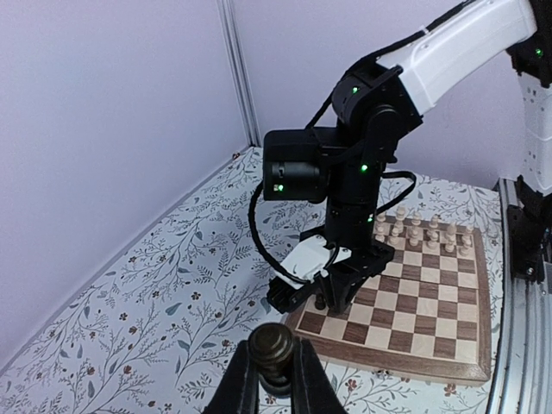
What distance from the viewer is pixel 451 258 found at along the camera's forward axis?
40.9 centimetres

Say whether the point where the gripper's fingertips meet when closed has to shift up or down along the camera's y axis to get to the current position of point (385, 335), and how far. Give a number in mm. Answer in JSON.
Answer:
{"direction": "down", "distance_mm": 121}

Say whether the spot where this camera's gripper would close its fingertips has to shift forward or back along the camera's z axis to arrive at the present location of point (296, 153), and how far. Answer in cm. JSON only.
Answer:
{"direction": "forward", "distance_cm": 17.8}

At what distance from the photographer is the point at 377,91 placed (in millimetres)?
225

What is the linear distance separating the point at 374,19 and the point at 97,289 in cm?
82.9

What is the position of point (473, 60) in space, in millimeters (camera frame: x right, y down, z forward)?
(188, -134, 212)

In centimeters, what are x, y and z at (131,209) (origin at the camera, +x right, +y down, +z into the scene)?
(-32.2, 1.4, 61.6)

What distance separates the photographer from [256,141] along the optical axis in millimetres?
936

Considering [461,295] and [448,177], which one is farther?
[448,177]

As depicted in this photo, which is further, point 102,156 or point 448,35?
point 102,156

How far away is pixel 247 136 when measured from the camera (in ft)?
3.02

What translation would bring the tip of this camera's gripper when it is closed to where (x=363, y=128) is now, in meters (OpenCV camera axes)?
(0.077, -0.116, 0.147)

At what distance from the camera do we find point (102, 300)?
1.580ft

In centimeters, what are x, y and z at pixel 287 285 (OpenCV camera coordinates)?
(1.4, 8.1, 28.4)

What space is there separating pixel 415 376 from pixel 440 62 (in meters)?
0.35

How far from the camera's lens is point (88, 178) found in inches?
20.12

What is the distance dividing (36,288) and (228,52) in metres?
0.77

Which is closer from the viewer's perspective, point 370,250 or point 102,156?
point 370,250

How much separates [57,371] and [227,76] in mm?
822

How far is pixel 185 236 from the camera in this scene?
0.60 meters

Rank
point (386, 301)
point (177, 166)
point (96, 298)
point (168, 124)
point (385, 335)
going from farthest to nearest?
point (177, 166) → point (168, 124) → point (96, 298) → point (386, 301) → point (385, 335)

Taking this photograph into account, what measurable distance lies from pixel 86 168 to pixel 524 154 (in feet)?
3.19

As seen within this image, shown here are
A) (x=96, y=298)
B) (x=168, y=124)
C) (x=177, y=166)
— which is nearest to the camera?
(x=96, y=298)

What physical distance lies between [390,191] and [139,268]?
55.4 cm

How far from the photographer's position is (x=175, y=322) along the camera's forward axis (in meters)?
0.43

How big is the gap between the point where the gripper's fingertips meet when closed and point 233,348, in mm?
335

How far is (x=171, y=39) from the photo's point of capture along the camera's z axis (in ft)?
1.96
